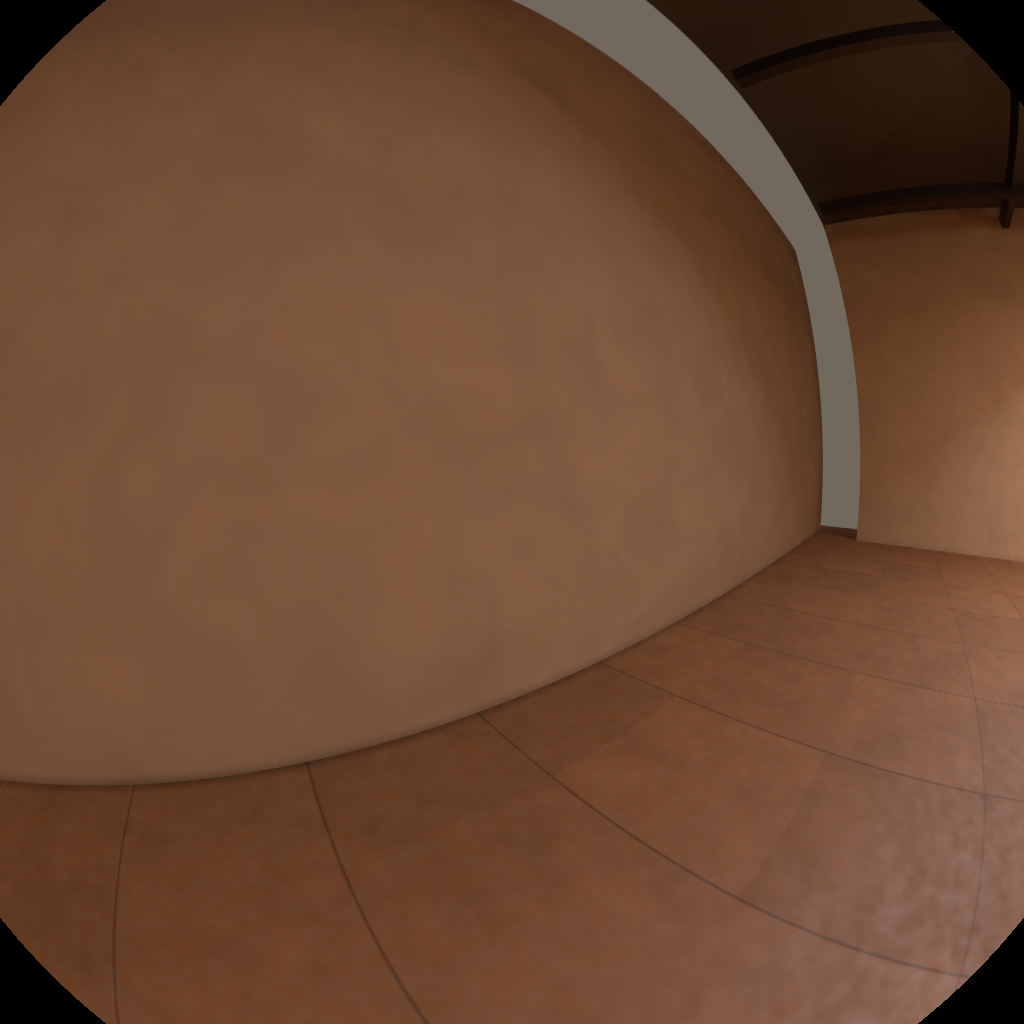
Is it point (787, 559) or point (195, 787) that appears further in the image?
point (787, 559)

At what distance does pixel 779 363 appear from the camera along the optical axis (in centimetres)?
278.5

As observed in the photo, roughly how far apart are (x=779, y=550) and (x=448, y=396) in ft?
10.667

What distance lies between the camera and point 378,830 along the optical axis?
2.255 ft

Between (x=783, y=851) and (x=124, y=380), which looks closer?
(x=783, y=851)

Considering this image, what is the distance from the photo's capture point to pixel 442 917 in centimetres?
46.2

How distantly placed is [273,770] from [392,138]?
2.020 m

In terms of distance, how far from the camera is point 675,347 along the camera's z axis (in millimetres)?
1735

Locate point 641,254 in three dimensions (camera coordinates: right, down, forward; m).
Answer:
(0.630, -1.253, 1.562)

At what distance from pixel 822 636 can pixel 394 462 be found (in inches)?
80.97

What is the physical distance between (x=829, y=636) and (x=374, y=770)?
2052 mm

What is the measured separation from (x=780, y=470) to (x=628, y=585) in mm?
2249

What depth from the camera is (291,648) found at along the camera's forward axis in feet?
2.885

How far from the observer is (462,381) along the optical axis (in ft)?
3.634

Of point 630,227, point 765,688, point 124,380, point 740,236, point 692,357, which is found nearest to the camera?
point 124,380

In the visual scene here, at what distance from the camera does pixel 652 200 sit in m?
1.622

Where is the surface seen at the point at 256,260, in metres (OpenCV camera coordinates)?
(-0.661, -0.651, 0.721)

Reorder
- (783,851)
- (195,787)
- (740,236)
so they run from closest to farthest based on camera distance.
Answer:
(783,851)
(195,787)
(740,236)

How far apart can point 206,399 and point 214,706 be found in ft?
2.587

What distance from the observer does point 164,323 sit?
612 mm

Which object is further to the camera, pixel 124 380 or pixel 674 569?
pixel 674 569

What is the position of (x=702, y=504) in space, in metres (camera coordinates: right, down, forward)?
(1.031, -0.041, 1.963)

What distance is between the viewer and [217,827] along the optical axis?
0.555 m
